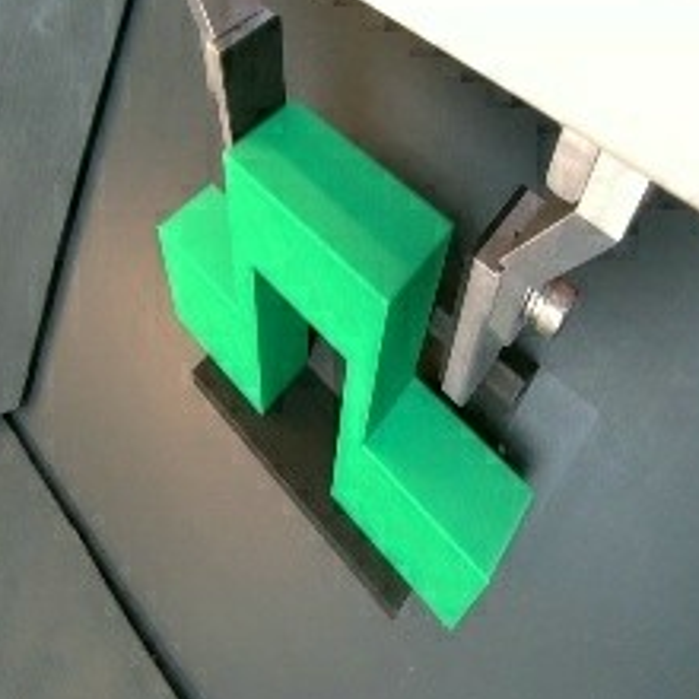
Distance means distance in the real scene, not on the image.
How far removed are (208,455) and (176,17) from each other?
0.18 meters

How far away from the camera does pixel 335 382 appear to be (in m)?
0.23

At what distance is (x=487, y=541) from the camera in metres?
0.16

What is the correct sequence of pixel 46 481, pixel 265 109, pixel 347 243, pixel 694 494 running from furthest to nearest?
pixel 46 481
pixel 694 494
pixel 265 109
pixel 347 243

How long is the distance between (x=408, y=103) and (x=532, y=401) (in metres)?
0.11

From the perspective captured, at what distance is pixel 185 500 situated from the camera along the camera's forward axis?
28.4cm

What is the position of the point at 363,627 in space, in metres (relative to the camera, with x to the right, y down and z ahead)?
(0.007, 0.101, 0.237)

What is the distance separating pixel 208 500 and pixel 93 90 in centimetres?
19.3

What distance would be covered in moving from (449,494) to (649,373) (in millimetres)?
83

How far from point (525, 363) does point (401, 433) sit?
0.180ft

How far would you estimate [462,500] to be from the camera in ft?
0.53

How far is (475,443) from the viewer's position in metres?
0.17

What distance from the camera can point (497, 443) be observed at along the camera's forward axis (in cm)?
20.4

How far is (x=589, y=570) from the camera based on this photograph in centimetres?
19.4

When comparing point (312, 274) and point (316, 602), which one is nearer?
point (312, 274)

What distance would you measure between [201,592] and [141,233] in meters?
0.16

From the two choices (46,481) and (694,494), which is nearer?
(694,494)

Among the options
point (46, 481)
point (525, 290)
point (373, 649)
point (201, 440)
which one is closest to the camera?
point (525, 290)

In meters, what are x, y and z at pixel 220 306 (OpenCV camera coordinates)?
(-0.051, -0.013, 0.196)

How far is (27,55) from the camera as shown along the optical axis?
0.897 ft

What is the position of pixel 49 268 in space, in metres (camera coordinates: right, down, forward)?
(-0.197, -0.040, 0.314)

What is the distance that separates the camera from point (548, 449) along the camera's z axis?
7.81 inches
